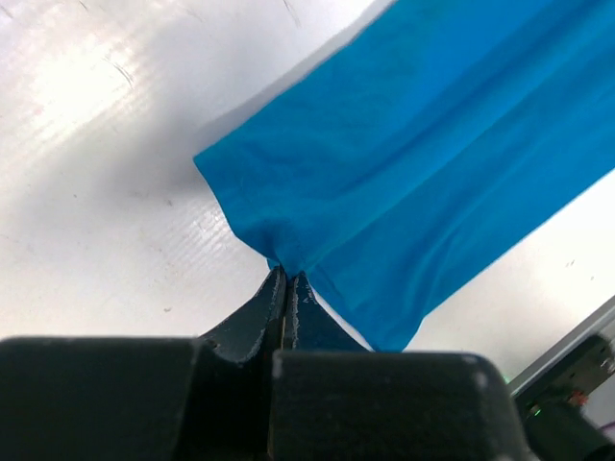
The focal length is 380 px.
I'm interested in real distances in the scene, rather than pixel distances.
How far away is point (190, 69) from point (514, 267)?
0.275 metres

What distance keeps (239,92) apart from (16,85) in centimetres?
9.3

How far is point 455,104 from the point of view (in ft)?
0.695

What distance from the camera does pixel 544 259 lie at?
1.007ft

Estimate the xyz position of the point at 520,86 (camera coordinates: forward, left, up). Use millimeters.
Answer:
(215, -124, 85)

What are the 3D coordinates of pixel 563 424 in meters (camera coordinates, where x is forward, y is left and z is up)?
(0.345, -0.239, -0.178)

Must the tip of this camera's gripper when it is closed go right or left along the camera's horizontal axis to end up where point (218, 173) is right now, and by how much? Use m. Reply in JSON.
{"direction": "left", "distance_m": 0.039}

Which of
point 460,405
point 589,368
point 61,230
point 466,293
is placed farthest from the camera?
point 589,368

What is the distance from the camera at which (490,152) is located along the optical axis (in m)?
0.237

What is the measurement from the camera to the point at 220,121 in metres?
0.186

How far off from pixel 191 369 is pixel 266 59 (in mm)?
176

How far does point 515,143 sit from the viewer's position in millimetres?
240

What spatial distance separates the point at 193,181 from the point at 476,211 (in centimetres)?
18.6

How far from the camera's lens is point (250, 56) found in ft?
0.587

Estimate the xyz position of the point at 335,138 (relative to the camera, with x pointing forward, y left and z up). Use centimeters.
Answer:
(20.3, -1.6, 5.1)

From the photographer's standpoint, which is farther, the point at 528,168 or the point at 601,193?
the point at 601,193

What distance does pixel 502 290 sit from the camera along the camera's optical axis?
1.004ft

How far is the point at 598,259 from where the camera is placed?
0.330 meters

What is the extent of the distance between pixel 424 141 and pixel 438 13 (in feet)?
0.211

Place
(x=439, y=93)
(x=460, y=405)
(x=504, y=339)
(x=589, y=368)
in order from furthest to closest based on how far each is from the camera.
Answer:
(x=589, y=368) > (x=504, y=339) > (x=439, y=93) > (x=460, y=405)

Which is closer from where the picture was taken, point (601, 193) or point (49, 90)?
point (49, 90)

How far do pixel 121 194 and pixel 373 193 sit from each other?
13.5 cm

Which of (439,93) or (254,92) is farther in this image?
(439,93)

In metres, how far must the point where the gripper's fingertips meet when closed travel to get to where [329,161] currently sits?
0.083

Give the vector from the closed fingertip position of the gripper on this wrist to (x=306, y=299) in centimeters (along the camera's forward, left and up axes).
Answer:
(-4.1, -0.6, -0.1)

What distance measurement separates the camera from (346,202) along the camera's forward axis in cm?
21.7

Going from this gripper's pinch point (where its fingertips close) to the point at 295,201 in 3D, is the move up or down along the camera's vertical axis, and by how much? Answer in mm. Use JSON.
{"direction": "up", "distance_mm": 35}
